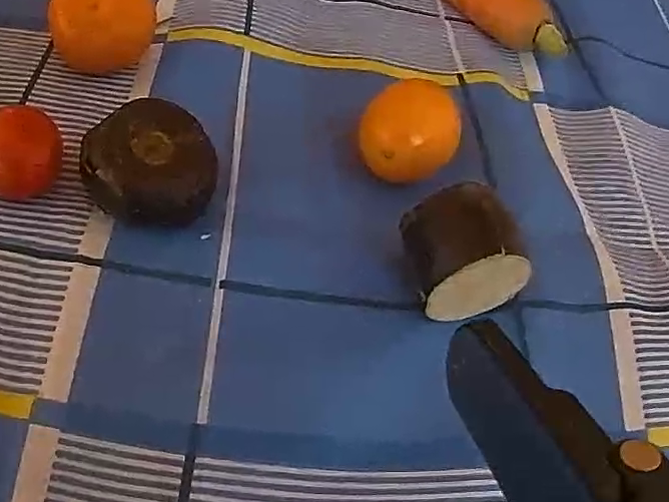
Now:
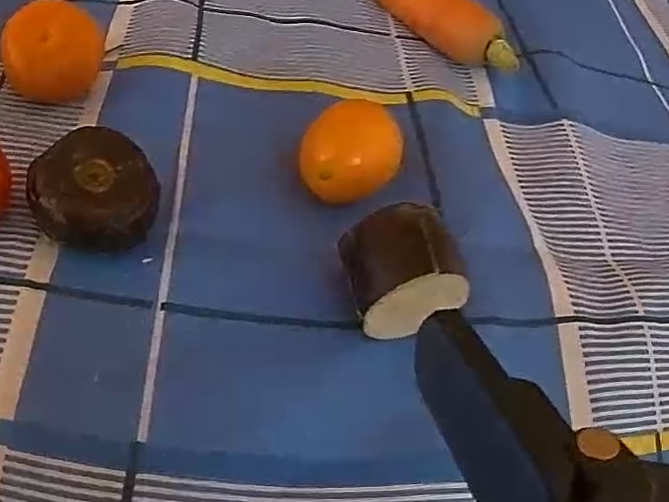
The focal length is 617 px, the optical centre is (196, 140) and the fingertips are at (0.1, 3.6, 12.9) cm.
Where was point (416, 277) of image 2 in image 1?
[482, 257]
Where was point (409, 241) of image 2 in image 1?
[473, 222]
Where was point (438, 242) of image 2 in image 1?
[503, 224]
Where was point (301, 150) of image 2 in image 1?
[361, 128]
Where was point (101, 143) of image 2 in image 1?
[158, 115]
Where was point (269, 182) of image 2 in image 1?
[327, 160]
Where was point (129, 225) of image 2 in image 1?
[187, 200]
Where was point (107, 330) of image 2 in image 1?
[163, 308]
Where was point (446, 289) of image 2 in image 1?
[510, 270]
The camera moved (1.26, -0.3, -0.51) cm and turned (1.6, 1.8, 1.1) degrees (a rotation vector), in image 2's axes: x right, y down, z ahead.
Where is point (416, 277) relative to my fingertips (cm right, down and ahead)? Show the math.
In image 1: (482, 257)
Lens distortion: too large to triangulate
Estimated depth ≈ 15.7 cm
Right of the camera ≈ 6.0 cm
Down from the camera ≈ 3.7 cm
Offset = (right, down, depth) - fingertips = (6.0, 3.7, 15.7) - (0.1, 3.6, 12.9) = (5.9, 0.1, 2.8) cm
Between the fingers? no
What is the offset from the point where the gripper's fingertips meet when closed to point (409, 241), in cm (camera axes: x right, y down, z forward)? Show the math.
In image 1: (473, 222)
Lens distortion: too large to triangulate
Estimated depth ≈ 16.6 cm
Right of the camera ≈ 6.0 cm
Down from the camera ≈ 2.9 cm
Offset = (right, down, depth) - fingertips = (6.0, 2.9, 16.6) - (0.1, 3.6, 12.9) = (5.9, -0.7, 3.7) cm
Between the fingers? no
